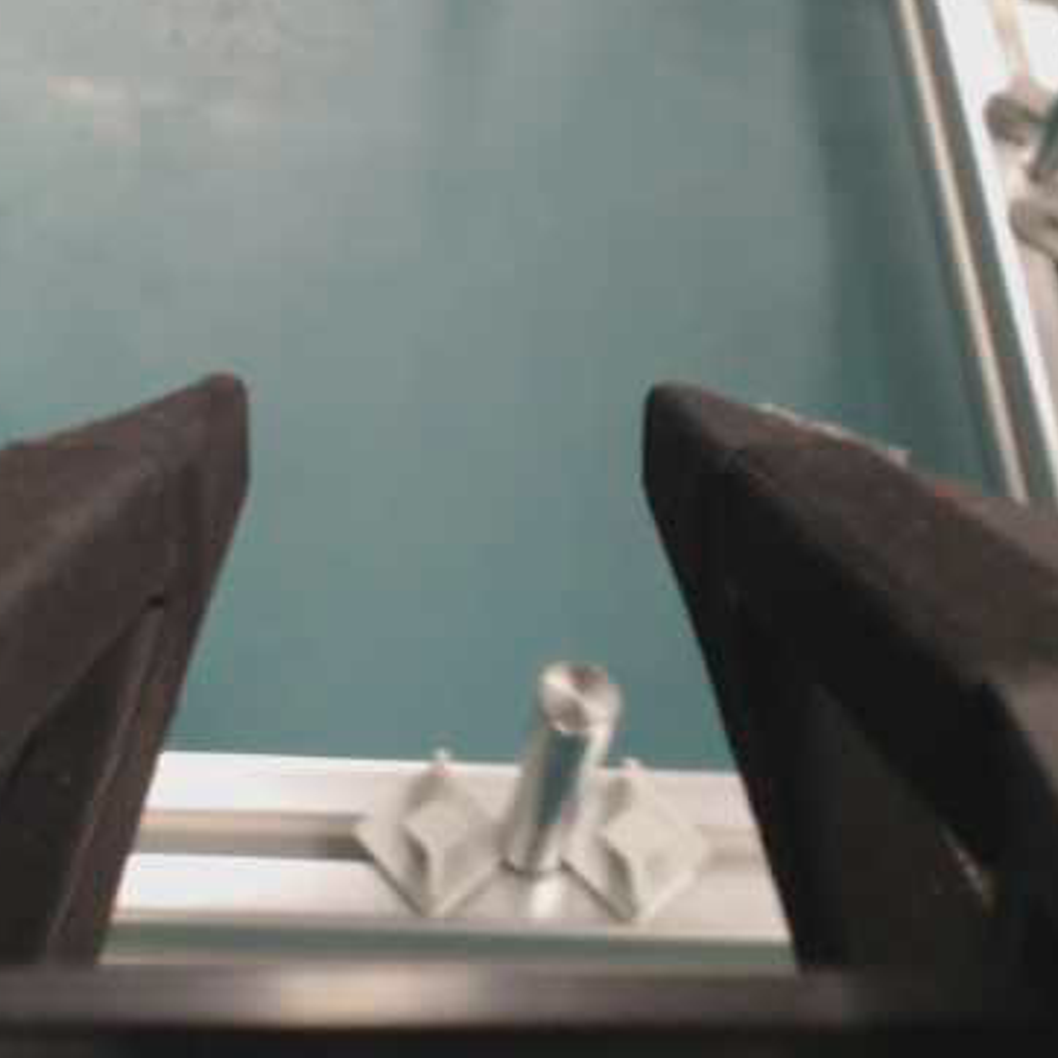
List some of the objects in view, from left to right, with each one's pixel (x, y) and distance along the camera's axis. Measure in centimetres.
silver aluminum frame: [235, 854]; 32.0 cm
silver metal post: [580, 708]; 27.6 cm

